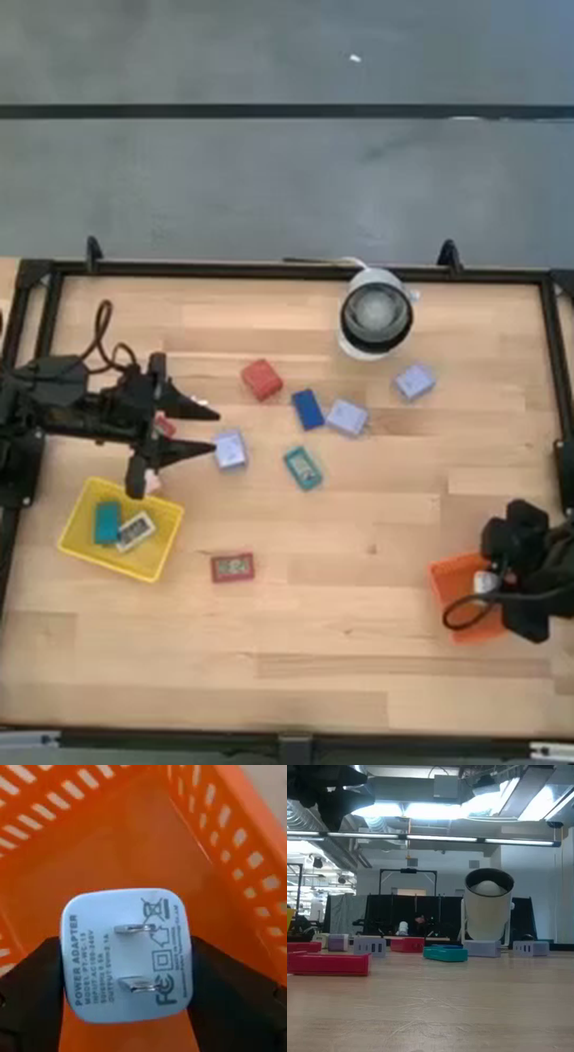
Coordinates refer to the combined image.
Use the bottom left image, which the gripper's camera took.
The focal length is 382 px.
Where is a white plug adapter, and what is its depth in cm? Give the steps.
Pixel: (126, 960)
Edge pixels: (120, 890), (133, 1020)
Span in pixels = sqrt((133 - 120)^2 + (1020 - 890)^2) = 131 px
Real span: about 3.2 cm
Distance from the camera = focal length * real span / span in pixels = 382 * 3.2 / 131 = 9.3 cm
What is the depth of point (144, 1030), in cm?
14.7
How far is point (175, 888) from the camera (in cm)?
14.4
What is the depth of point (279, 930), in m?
0.108
